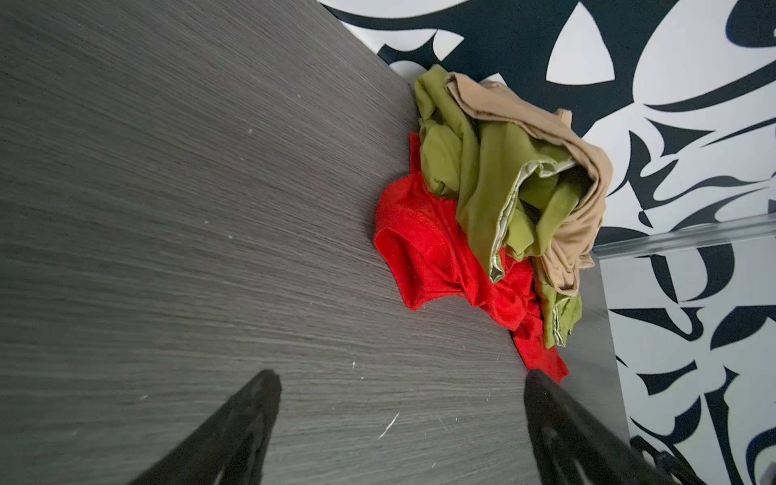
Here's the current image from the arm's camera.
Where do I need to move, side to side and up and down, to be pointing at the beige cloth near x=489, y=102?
0.091 meters right and 0.076 meters up, then it's aligned.
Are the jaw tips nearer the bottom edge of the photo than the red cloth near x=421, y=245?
Yes.
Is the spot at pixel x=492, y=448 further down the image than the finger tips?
Yes.
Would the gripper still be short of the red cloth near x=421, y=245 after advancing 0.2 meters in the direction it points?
No
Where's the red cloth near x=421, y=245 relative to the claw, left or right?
Right!
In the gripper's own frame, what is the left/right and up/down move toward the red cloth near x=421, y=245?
Aligning the claw with the red cloth near x=421, y=245 in the end effector's frame takes 0.024 meters right and 0.026 meters down.
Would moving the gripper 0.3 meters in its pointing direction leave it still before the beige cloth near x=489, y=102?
No
